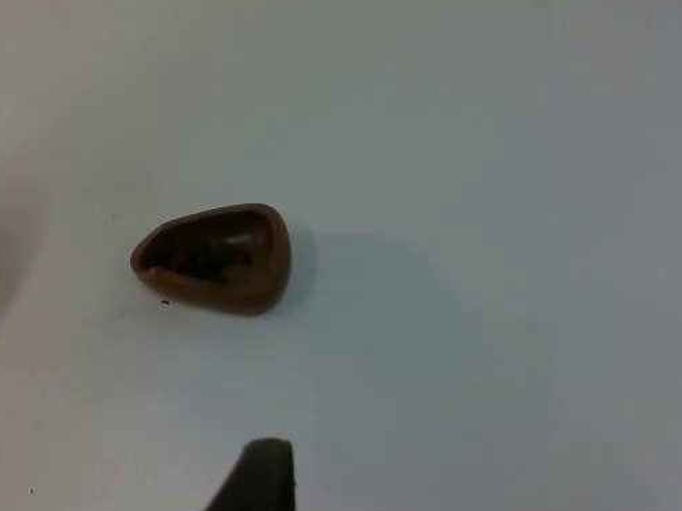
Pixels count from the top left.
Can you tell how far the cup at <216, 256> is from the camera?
49.5 cm
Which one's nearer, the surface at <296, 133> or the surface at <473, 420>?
the surface at <473, 420>
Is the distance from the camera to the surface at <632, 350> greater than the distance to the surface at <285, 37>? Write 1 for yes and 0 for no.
0
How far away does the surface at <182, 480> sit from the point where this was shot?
41.3 cm
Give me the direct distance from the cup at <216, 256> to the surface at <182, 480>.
13.9 cm
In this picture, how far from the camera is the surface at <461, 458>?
41.6 cm
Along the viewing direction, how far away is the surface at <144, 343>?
47.0 cm
